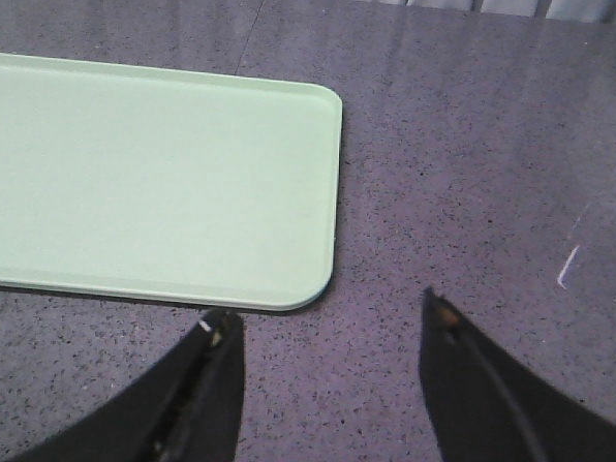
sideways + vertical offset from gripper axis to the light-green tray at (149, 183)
left by 138 millimetres; down by 55 millimetres

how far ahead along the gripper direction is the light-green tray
approx. 279 millimetres

